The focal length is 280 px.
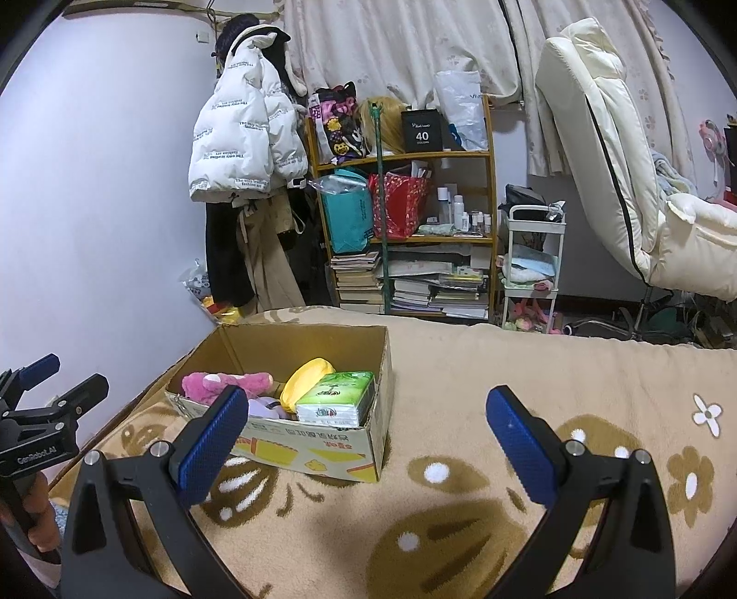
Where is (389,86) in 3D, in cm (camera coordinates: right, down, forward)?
(9.5, -93.9, 95.0)

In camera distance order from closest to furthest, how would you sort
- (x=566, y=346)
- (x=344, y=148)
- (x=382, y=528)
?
1. (x=382, y=528)
2. (x=566, y=346)
3. (x=344, y=148)

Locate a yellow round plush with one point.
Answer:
[307, 380]

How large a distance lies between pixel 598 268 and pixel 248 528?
60.61 inches

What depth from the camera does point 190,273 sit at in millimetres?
1077

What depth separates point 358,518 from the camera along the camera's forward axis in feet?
0.738

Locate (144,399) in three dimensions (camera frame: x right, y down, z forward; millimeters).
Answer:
(-518, 218, 484)

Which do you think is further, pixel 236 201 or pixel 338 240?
pixel 338 240

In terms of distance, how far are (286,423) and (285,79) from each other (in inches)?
52.07

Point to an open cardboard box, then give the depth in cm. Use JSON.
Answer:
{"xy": [318, 449], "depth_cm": 23.5}

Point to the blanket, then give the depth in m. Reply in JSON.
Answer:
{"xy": [530, 378], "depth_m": 0.359}

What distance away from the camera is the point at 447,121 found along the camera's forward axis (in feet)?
2.793

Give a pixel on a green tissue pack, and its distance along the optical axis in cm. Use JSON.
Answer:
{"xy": [336, 399], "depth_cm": 21.7}

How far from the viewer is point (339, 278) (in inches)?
47.00

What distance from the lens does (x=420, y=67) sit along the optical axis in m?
0.805

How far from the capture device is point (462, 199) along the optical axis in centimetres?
103.3

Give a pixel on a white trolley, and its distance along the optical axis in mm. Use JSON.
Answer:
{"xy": [532, 258], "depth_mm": 884}

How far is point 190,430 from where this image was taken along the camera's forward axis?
0.230ft

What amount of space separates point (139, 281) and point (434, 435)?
1.214 meters

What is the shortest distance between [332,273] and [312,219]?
11.00 inches

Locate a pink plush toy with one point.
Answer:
(221, 383)

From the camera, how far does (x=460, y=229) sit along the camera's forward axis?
3.396 ft

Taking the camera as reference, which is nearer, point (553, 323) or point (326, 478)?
point (326, 478)
